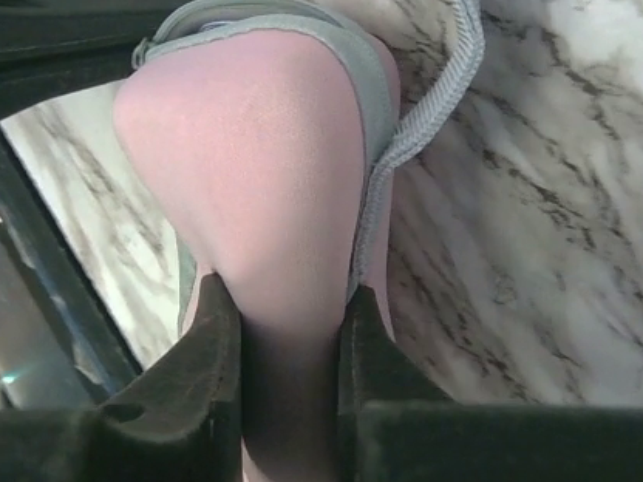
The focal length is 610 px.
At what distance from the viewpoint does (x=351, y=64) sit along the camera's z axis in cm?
11.3

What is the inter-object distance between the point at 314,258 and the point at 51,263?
36.2 cm

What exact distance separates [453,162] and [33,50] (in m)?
0.103

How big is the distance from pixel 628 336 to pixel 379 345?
57mm

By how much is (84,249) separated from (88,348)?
112 millimetres

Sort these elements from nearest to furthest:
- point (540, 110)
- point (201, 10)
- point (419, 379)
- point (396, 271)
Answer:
point (419, 379)
point (540, 110)
point (201, 10)
point (396, 271)

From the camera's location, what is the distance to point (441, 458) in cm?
4.0

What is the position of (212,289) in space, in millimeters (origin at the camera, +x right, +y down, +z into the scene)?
(-22, 10, 126)

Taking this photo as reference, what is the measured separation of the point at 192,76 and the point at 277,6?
1.31 inches

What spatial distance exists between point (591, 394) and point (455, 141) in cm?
6.5

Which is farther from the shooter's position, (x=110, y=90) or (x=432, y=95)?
(x=110, y=90)

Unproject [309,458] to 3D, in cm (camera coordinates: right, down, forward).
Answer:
(-0.2, 4.3, 12.3)

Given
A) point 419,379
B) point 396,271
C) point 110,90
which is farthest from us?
point 110,90

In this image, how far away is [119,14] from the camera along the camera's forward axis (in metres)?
0.149

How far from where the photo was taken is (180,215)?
128mm

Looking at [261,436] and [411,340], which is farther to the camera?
[411,340]

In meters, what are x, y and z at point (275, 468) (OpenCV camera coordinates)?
(-0.009, 0.046, 0.125)

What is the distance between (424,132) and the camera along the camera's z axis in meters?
0.121

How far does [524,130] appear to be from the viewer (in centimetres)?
12.0

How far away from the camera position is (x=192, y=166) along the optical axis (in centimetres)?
11.7

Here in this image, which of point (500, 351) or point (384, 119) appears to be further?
point (500, 351)

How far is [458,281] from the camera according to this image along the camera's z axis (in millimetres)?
151

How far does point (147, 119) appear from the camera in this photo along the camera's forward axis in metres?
0.122
